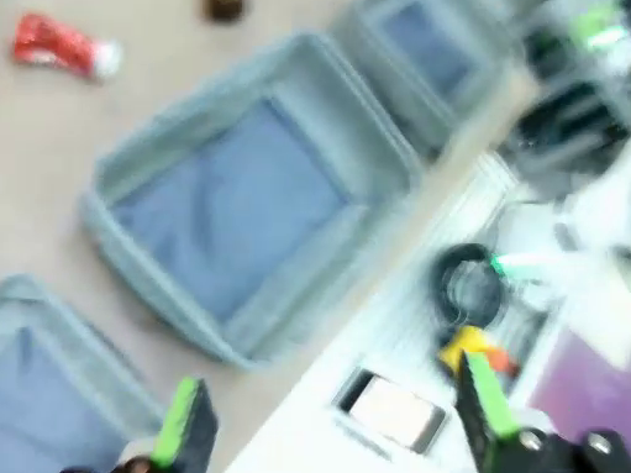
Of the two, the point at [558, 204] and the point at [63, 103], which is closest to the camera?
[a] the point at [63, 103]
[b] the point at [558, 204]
[a]
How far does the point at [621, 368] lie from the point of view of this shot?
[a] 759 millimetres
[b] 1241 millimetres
[a]
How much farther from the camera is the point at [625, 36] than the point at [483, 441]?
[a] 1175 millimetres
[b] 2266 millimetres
[a]
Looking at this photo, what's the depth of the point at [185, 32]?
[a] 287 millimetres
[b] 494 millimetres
[b]
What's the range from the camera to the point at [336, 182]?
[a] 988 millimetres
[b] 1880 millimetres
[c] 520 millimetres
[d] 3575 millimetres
[c]
